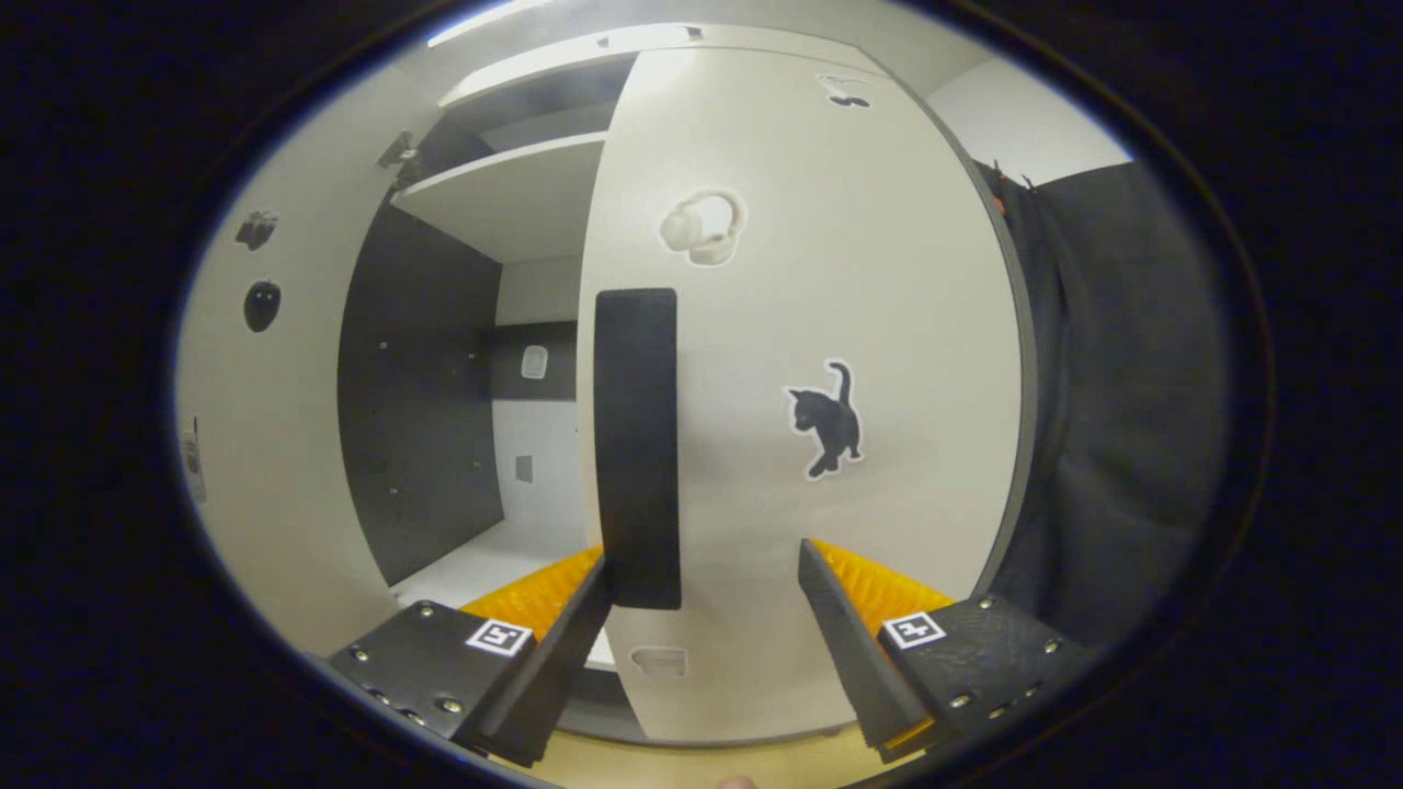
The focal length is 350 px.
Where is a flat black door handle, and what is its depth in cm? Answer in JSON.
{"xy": [636, 439], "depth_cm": 12.1}
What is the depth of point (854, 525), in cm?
15.3
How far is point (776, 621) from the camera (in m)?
0.155
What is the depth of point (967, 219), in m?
0.146
